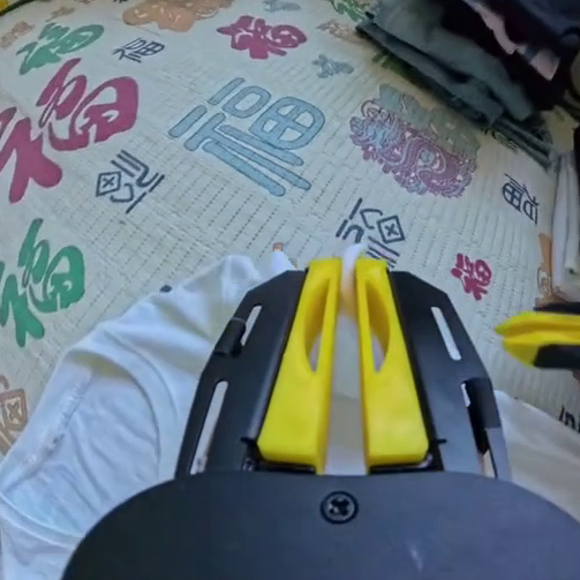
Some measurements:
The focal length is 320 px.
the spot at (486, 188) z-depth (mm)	341
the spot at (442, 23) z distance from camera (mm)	341
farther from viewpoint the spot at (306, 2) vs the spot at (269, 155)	spot at (306, 2)
